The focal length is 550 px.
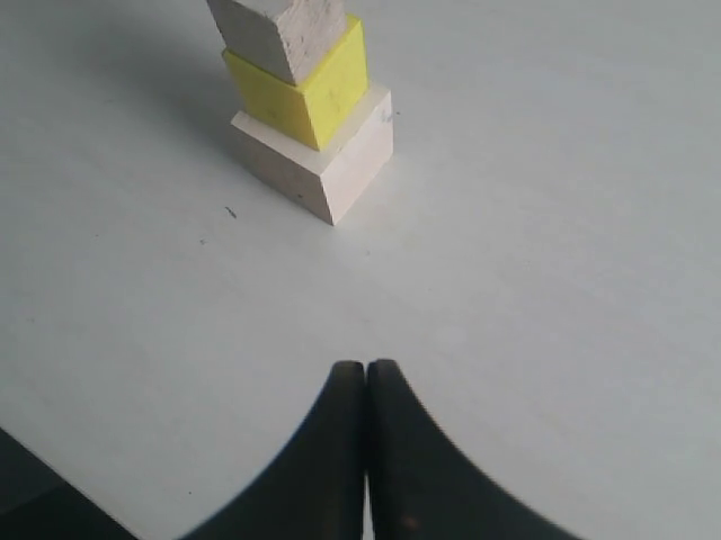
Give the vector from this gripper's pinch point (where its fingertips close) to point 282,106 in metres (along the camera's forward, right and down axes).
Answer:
(0.214, -0.048, -0.119)

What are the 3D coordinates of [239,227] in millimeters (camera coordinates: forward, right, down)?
(435, -94, -16)

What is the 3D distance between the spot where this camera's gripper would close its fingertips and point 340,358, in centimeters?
27.2

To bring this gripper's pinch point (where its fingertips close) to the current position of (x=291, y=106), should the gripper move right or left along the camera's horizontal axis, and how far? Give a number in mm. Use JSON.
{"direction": "left", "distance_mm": 42}

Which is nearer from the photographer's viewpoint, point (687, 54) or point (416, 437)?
point (416, 437)

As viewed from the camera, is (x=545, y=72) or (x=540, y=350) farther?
(x=545, y=72)

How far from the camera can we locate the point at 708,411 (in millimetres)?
357

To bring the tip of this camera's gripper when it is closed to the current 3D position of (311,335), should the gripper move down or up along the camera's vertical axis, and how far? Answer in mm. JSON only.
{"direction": "down", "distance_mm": 29}

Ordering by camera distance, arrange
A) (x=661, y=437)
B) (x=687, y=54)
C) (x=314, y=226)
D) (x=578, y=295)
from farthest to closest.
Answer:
(x=687, y=54)
(x=314, y=226)
(x=578, y=295)
(x=661, y=437)

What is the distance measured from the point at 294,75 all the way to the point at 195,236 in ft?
0.605

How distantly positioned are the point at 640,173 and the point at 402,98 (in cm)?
19.5

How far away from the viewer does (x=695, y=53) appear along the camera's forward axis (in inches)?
18.22

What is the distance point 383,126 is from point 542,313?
0.173 metres

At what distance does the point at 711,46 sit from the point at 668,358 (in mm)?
273

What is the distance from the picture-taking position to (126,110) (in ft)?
1.601

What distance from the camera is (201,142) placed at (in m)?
0.469

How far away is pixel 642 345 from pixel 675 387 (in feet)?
0.103

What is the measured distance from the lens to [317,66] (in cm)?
31.3

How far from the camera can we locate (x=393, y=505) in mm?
69

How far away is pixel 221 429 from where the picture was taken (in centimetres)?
37.7

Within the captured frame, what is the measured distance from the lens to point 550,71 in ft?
1.534

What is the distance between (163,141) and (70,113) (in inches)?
3.73

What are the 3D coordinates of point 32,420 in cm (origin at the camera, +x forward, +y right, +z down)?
(39.1, -22.8, 12.0)

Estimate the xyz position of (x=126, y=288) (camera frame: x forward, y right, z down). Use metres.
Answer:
(0.423, -0.176, 0.030)

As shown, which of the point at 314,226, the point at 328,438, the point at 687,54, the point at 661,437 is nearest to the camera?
the point at 328,438

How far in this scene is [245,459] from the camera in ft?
1.209

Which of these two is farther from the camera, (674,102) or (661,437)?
(674,102)
